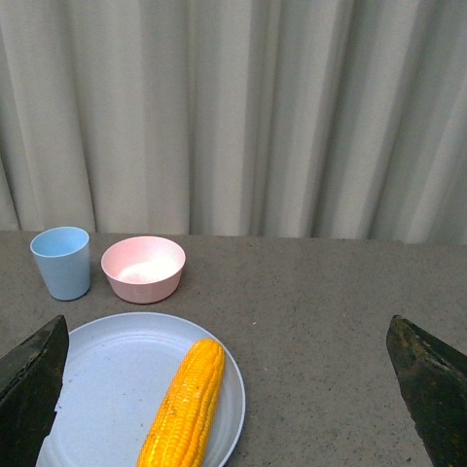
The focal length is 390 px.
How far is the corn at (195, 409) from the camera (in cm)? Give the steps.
Actual size: about 4.9 cm
Edge pixels: (164, 399), (214, 416)
Apparent size = sqrt((214 - 164)^2 + (416 - 399)^2) = 53 px
Depth = focal length * actual size / apparent size = 390 * 4.9 / 53 = 36.1 cm
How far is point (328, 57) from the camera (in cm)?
55.3
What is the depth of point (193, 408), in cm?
34.5
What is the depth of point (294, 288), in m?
0.57
